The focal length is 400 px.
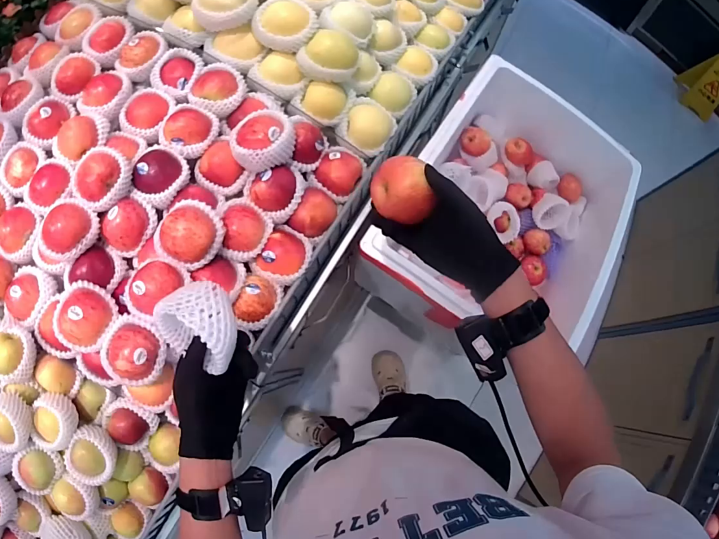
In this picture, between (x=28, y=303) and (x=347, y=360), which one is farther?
(x=347, y=360)

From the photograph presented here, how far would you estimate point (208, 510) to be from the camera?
1.103 ft

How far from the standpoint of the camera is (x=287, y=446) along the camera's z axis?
1.35m

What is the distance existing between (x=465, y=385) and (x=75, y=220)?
1.39 m

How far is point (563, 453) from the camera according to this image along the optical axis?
14.25 inches

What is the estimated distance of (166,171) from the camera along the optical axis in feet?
1.70

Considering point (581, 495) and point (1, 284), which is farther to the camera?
point (1, 284)

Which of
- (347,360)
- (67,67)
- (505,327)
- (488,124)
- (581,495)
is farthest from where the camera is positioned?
(347,360)

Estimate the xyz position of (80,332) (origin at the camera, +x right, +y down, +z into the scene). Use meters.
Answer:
(-0.355, 0.073, 0.419)

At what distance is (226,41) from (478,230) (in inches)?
18.64

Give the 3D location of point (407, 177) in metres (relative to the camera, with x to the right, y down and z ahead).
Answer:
(0.049, -0.093, 0.399)

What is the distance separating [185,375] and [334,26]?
55.7 centimetres

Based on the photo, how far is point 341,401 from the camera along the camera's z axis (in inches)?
57.09

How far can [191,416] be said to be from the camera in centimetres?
35.3

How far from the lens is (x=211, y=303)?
1.119 ft

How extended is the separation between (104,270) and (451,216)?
0.47 meters

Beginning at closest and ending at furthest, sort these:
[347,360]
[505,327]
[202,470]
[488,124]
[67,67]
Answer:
[202,470], [505,327], [67,67], [488,124], [347,360]

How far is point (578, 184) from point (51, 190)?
1.16m

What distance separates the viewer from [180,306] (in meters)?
0.33

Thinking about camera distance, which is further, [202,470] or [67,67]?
[67,67]

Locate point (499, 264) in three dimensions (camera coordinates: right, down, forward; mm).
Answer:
(148, -7, 407)

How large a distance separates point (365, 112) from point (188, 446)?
556 millimetres

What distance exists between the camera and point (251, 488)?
1.176 ft
